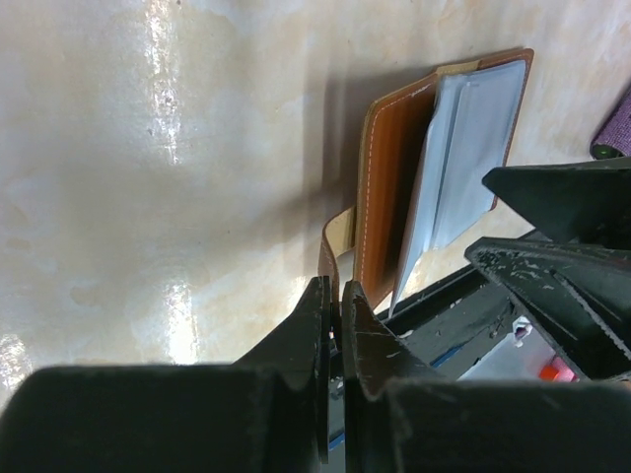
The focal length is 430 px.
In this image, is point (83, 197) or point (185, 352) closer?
point (83, 197)

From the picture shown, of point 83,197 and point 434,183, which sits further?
point 434,183

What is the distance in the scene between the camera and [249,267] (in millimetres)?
169

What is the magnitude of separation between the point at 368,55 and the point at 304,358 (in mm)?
124

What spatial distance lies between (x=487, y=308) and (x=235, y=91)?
342mm

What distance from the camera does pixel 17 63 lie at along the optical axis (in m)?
0.094

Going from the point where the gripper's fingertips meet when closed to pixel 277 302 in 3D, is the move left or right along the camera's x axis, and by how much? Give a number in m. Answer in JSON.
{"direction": "left", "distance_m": 0.024}

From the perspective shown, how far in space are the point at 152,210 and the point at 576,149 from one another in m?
0.387

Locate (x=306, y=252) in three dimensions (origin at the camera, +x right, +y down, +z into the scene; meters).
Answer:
(-0.004, 0.007, 0.187)

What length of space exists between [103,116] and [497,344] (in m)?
0.467

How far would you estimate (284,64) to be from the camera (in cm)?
13.8

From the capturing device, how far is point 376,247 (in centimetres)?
19.6

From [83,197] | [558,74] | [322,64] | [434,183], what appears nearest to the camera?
[83,197]

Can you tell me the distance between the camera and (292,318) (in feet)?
0.343

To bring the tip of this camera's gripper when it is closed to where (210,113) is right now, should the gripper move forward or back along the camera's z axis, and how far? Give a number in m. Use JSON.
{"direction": "back", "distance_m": 0.020}

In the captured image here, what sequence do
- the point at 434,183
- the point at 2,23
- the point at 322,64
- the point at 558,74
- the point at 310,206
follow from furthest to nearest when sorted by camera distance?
the point at 558,74, the point at 434,183, the point at 310,206, the point at 322,64, the point at 2,23

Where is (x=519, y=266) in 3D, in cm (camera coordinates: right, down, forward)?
(8.7, 1.3, 17.8)

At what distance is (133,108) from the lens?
0.114 metres

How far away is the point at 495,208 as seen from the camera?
12.17 inches

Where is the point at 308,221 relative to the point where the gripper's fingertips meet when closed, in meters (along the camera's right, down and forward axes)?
(-0.010, -0.026, 0.030)

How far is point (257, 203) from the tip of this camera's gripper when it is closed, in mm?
43

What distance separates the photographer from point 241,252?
0.162 meters

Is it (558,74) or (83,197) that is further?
(558,74)

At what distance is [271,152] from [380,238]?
0.071 metres

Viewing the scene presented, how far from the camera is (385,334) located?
0.094 m

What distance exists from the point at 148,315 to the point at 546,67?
0.895 ft

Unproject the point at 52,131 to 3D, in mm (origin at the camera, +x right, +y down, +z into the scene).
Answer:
(-63, -25, 104)
